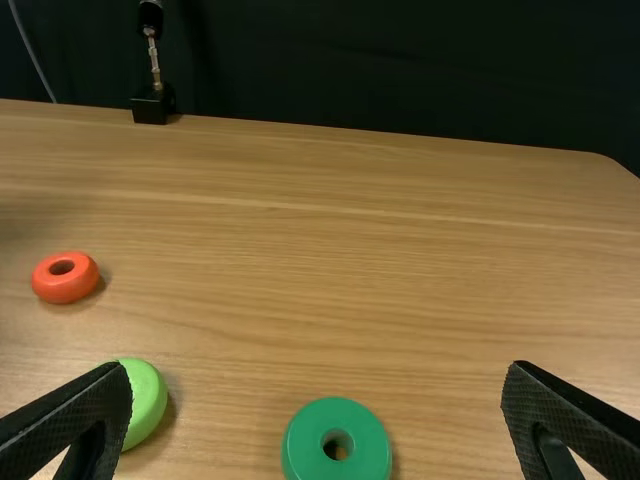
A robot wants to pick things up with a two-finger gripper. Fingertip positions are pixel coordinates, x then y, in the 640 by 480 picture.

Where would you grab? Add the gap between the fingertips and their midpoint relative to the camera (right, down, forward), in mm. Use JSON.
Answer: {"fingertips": [[18, 302], [114, 268]], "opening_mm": 66, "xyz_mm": [-186, 33, 293]}

